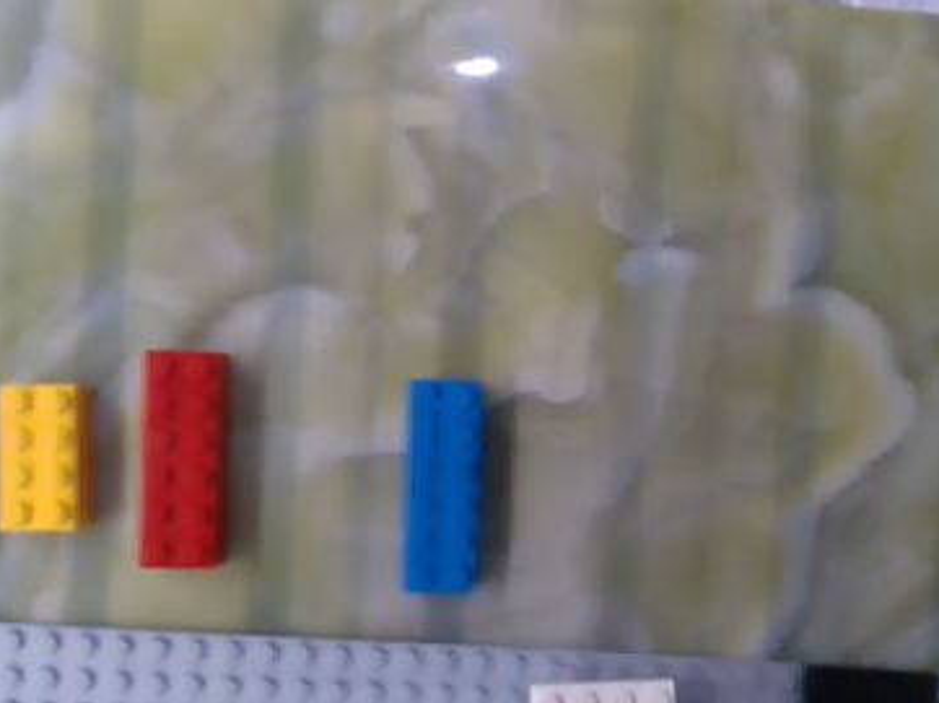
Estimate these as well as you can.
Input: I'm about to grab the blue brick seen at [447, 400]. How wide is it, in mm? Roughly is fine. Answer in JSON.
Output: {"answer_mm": 16}
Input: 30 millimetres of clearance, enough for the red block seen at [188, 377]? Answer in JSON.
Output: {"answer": true}
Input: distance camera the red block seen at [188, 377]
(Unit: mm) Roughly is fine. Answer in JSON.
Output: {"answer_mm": 254}
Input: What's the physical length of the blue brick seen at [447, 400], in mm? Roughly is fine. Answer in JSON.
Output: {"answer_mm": 46}
